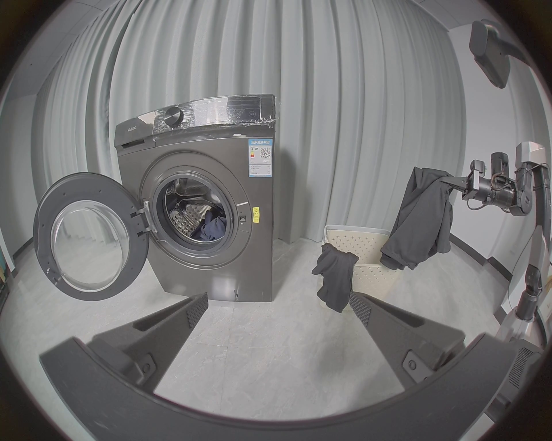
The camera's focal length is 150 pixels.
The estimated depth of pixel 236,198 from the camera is 465 mm.
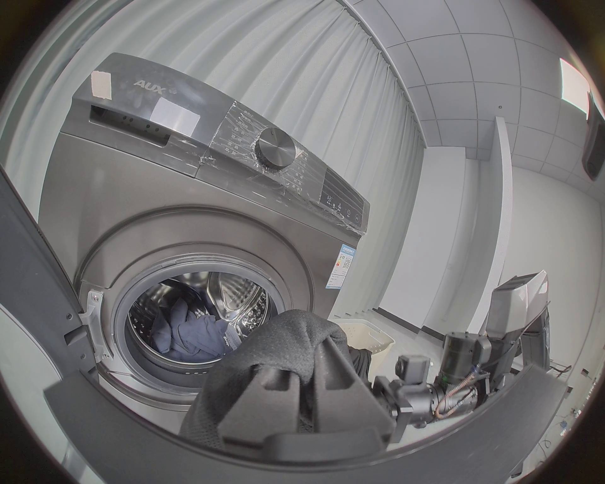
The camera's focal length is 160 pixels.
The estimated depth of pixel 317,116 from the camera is 863 mm.
